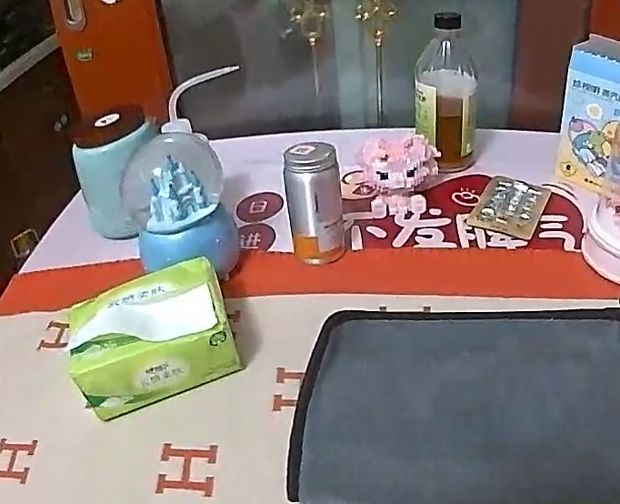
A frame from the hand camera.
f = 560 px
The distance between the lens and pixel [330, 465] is 35 cm.
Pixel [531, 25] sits 73 cm from the camera.
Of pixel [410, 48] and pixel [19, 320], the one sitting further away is pixel [410, 48].
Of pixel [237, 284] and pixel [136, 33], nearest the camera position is pixel [237, 284].
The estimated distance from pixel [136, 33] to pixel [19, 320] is 44 cm.
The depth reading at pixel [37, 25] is 184 cm.
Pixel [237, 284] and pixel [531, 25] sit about 56 cm from each other.
